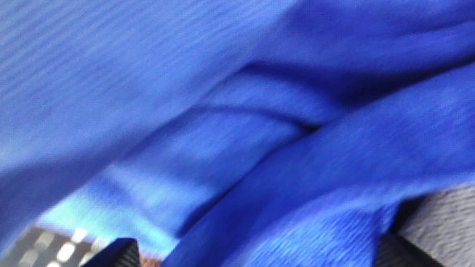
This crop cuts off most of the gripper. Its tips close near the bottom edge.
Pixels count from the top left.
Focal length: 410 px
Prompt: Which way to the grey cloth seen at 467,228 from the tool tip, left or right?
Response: Should be right.

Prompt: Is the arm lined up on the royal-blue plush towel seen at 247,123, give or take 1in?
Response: no

